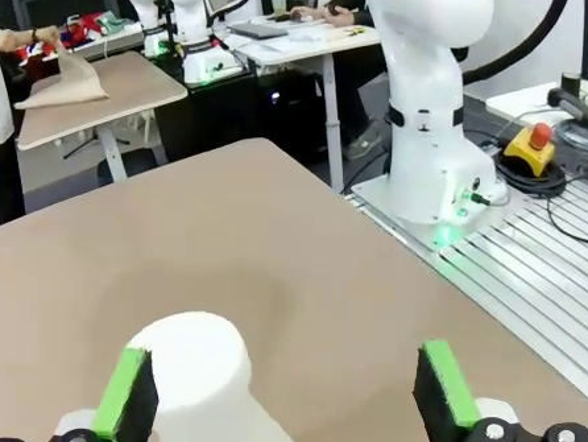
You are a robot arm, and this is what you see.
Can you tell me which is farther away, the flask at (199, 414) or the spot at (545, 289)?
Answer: the spot at (545, 289)
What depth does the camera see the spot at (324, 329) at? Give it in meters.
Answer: about 0.411 meters
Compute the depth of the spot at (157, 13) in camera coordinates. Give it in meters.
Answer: about 2.237 meters
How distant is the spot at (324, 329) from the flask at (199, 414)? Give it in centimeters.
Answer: about 26.2 centimeters
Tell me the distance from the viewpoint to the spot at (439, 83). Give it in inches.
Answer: about 25.3 inches
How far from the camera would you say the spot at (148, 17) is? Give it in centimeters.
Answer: about 224.9 centimeters
